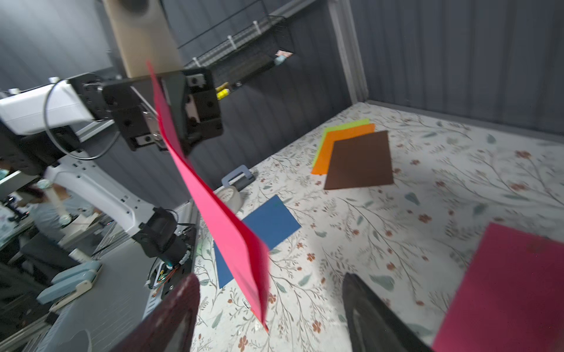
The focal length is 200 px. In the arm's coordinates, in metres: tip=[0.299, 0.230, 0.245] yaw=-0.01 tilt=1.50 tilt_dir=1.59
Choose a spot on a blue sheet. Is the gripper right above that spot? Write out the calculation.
Blue sheet: at (271, 221)
Going straight down, the gripper lands at: (274, 285)
Error right in the image ≈ -0.112 m
Error up in the image ≈ 0.305 m
Image right, in the arm's axes = (cos(yaw), sin(yaw)) = (cos(-0.01), sin(-0.01)) = (1.000, -0.010)
Image up, in the arm's axes = (-sin(yaw), cos(yaw)) = (0.010, 1.000)
Move = error right * image right + error up * image up = -0.112 * (1.000, -0.010) + 0.305 * (0.010, 1.000) = (-0.109, 0.306) m
Target = tip + move = (0.299, 0.230) + (-0.109, 0.306) = (0.190, 0.536) m
Distance to move = sqrt((-0.109)^2 + 0.306^2) = 0.325 m
Lined up (within 0.02 m)? 0.325 >= 0.02, so no
